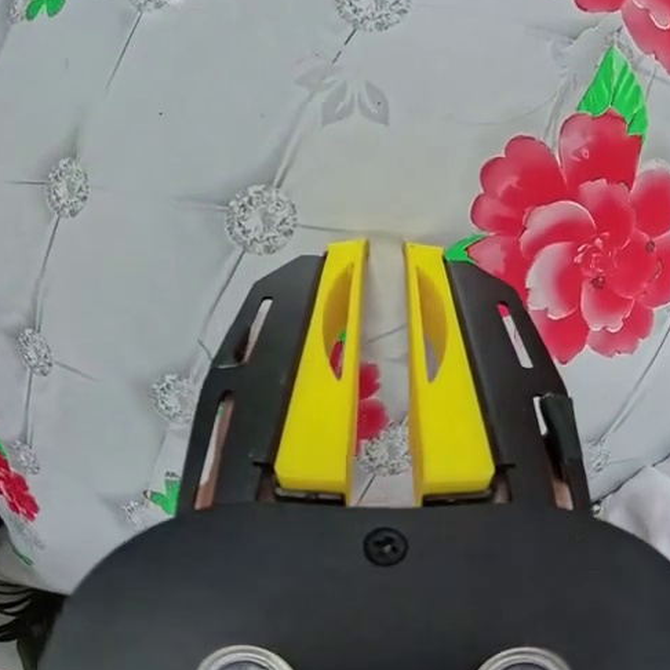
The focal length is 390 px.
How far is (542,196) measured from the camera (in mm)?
153

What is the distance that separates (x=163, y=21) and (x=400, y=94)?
131 millimetres

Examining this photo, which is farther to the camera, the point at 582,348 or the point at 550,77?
the point at 582,348

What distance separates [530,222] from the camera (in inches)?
6.23

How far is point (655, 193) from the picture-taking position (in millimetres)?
143

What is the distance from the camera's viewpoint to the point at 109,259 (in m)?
0.193

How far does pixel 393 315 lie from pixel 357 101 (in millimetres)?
100

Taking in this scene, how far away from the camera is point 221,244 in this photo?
18.1 centimetres

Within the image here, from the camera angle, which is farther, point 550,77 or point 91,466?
point 91,466

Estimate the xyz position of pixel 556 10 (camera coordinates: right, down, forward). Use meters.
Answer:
(0.102, -0.150, 0.118)

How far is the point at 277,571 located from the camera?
53 millimetres

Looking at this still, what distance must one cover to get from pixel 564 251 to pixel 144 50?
0.238 meters

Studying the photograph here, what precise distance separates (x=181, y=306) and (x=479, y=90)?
0.180 m

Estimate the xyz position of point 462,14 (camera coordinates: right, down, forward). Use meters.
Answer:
(0.054, -0.143, 0.127)

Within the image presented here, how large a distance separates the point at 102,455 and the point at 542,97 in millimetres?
337

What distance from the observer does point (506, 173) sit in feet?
0.497

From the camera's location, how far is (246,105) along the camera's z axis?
0.156 metres

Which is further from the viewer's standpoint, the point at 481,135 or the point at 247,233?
the point at 247,233

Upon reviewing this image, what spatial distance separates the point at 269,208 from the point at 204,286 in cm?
5.2

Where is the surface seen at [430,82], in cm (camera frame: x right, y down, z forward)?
(4.0, -11.0, 14.1)

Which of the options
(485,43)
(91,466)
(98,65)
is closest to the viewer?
(485,43)

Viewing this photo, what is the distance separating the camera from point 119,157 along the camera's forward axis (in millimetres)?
173

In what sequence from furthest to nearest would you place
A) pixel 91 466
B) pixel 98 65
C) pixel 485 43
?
pixel 91 466 → pixel 98 65 → pixel 485 43
